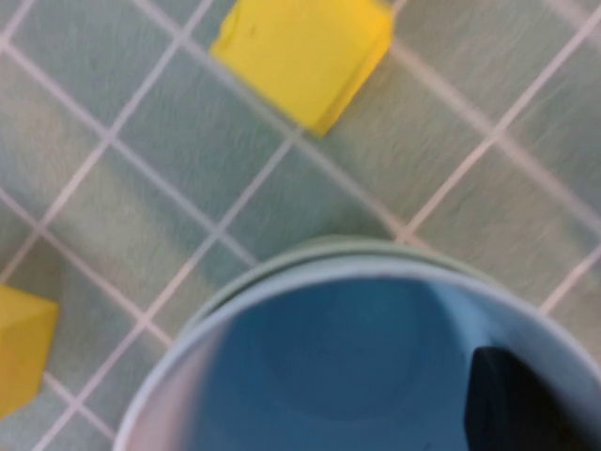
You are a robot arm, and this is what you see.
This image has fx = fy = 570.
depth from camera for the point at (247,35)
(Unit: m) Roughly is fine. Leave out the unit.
0.15
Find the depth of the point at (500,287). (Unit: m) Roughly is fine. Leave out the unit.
0.18
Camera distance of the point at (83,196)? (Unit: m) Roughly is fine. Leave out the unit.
0.19
